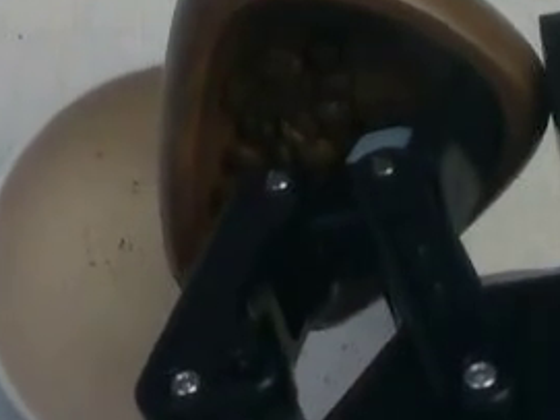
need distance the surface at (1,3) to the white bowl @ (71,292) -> 9.0 centimetres
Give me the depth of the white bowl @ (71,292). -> 38.6 centimetres
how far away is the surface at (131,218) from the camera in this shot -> 39.2 centimetres
